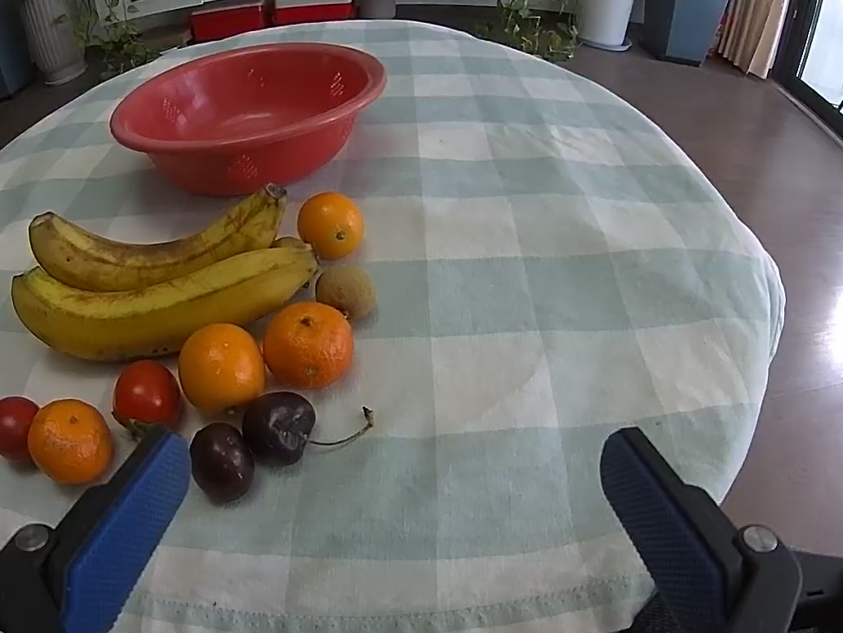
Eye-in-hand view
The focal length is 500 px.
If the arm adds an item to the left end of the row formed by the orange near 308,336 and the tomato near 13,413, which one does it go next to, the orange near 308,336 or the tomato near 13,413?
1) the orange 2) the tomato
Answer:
2
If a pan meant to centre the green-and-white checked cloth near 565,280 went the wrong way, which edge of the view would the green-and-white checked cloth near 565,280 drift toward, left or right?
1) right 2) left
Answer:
1
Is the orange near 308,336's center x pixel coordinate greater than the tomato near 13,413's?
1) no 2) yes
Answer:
2
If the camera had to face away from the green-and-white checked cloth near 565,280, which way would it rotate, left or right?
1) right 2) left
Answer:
2
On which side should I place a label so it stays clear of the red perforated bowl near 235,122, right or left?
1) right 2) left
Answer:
1
